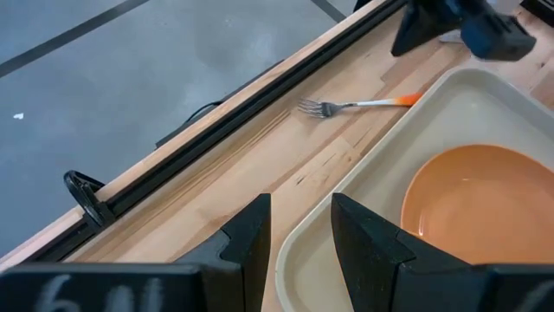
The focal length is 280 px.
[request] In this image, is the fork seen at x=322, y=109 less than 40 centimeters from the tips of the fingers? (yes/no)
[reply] Yes
